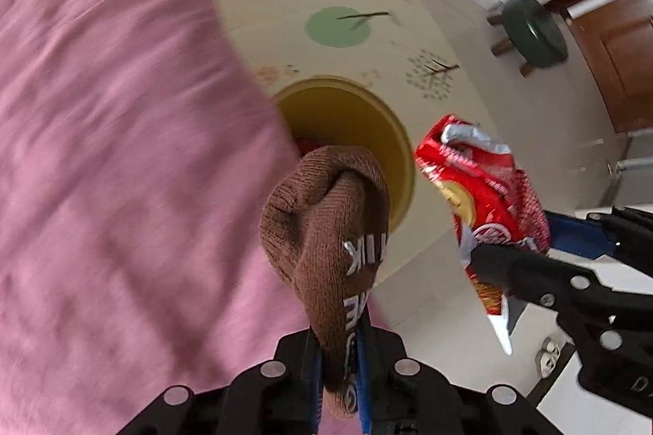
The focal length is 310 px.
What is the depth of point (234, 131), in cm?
18.6
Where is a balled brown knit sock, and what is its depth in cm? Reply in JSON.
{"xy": [333, 223], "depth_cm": 9.4}
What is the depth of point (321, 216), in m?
0.096
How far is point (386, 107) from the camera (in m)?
0.509
